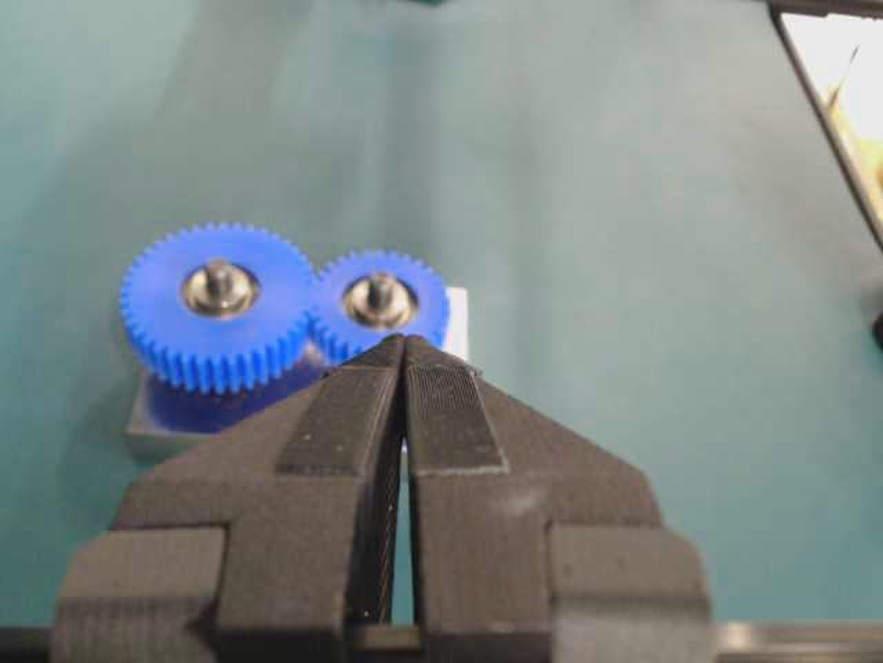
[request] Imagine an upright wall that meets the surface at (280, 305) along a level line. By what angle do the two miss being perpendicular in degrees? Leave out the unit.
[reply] 2
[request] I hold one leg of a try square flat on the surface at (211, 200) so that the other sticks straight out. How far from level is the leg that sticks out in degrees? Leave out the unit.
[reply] 90
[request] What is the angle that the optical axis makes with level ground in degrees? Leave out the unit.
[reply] 49
